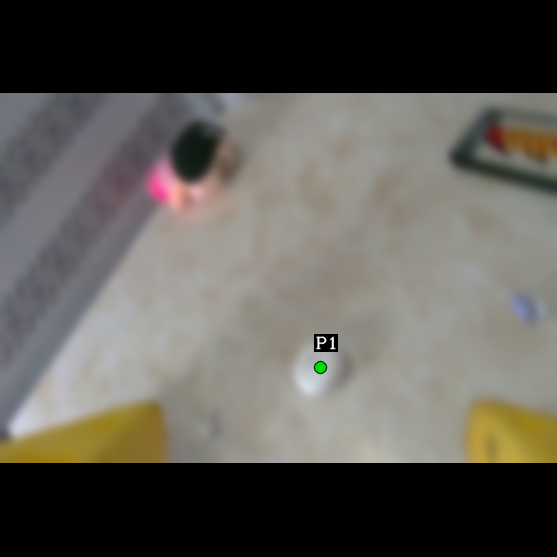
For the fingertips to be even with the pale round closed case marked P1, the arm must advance 22.6 cm.
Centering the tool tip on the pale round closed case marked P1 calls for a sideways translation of 0.7 cm right.
